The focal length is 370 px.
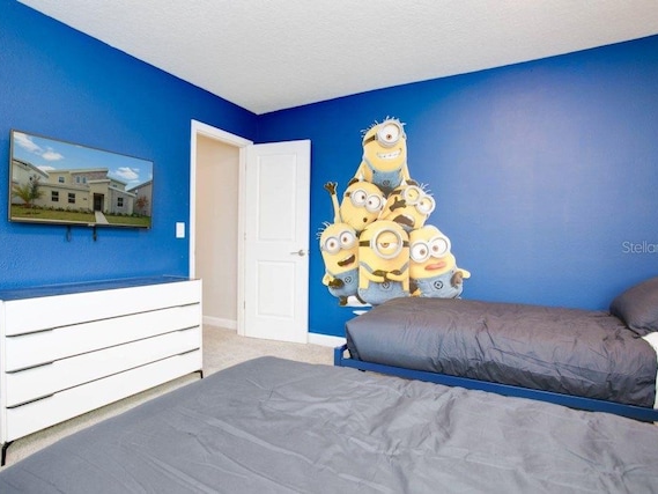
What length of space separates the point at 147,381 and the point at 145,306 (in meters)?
0.52

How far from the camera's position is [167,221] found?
3.30 metres

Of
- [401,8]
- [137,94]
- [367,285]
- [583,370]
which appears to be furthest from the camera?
[367,285]

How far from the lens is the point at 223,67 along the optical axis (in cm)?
319

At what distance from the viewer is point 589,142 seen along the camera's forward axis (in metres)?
2.98

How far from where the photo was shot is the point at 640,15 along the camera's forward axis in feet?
8.21

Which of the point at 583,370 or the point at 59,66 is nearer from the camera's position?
the point at 583,370

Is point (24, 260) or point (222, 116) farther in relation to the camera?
point (222, 116)

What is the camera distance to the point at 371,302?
3746 millimetres

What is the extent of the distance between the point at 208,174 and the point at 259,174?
0.94 meters

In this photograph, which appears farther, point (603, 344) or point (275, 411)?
point (603, 344)

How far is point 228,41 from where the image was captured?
2.76 m

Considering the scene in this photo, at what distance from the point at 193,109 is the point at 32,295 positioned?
7.32 ft

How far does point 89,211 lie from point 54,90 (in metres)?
0.83

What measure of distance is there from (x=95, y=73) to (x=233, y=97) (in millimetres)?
1396

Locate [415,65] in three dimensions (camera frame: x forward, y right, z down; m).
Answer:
(3.18, 0.74, -1.55)

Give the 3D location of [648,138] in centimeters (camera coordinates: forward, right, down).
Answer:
(282, 238, -81)

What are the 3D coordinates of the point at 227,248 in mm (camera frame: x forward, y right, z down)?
(4622, -1284, 14)

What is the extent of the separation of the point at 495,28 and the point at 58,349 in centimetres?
346

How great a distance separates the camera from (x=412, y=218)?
362cm

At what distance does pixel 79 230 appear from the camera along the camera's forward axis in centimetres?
260

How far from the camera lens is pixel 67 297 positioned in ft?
6.77

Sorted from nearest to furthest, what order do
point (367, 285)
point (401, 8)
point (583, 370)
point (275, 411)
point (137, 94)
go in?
point (275, 411)
point (583, 370)
point (401, 8)
point (137, 94)
point (367, 285)
